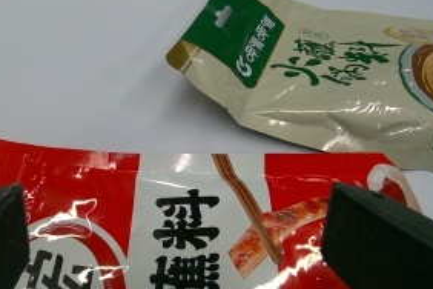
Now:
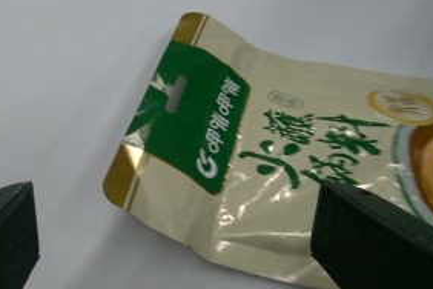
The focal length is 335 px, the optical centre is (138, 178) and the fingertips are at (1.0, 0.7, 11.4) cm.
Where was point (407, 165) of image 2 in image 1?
[410, 67]
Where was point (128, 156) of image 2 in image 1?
[184, 47]
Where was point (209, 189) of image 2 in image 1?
[244, 83]
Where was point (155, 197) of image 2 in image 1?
[203, 74]
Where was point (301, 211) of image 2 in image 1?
[317, 98]
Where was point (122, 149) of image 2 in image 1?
[180, 42]
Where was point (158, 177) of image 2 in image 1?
[206, 64]
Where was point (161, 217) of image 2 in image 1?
[207, 86]
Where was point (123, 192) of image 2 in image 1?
[180, 63]
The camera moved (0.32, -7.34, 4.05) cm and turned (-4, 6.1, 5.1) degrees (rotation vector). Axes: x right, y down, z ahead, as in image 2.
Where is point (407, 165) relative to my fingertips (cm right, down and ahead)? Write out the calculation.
In image 1: (410, 67)
Lens distortion: small
With the camera's turn undone = (410, 67) rotated by (4, -6.1, -5.1) degrees = (351, 28)
Parallax in y = 28 - 165 = -137 px
Pixels from centre = 28 - 178 = -150 px
Depth = (focal length * move down - pixels from centre * move ahead) / parallax = (335 * (-7.34) - (-150) * 4.05) / (-137) = (-2458.9 - (-607.5)) / (-137) = -1851.4 / (-137) = 13.5 cm
Right of the camera ≈ 11.0 cm
Down from the camera ≈ -0.5 cm
From the fingertips = (right, down, depth) - fingertips = (11.0, -0.5, 13.5) - (1.0, 0.7, 11.4) = (10.0, -1.2, 2.1) cm
Between the fingers? no
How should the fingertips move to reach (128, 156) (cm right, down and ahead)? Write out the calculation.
In image 1: (184, 47)
Lens distortion: small
With the camera's turn undone = (184, 47) rotated by (4, -6.1, -5.1) degrees = (136, 18)
Parallax in y = 18 - 156 = -138 px
Pixels from centre = 18 - 178 = -160 px
Depth = (focal length * move down - pixels from centre * move ahead) / parallax = (335 * (-7.34) - (-160) * 4.05) / (-138) = (-2458.9 - (-648)) / (-138) = -1810.9 / (-138) = 13.1 cm
Right of the camera = (x - centre x) * depth / focal length = (128 - 138) * 13.1 / 335 = -0.4 cm
Down from the camera = (y - centre y) * depth / focal length = (156 - 178) * 13.1 / 335 = -0.9 cm
From the fingertips = (right, down, depth) - fingertips = (-0.4, -0.9, 13.1) - (1.0, 0.7, 11.4) = (-1.4, -1.6, 1.7) cm
Between the fingers? no
